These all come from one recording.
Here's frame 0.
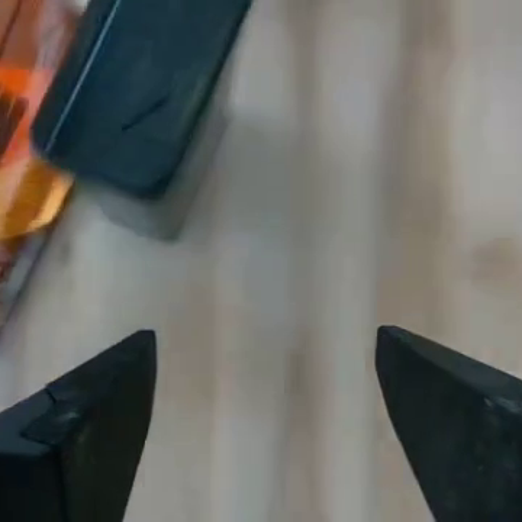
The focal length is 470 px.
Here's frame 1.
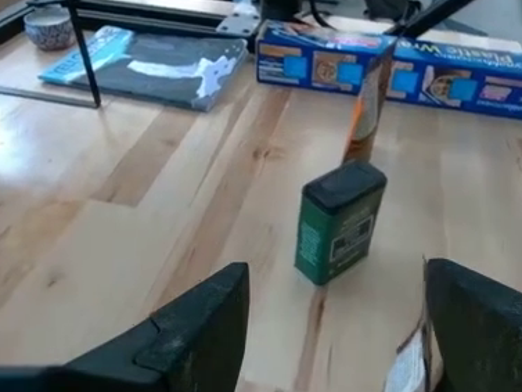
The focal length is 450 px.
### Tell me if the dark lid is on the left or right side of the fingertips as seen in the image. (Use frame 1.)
Right.

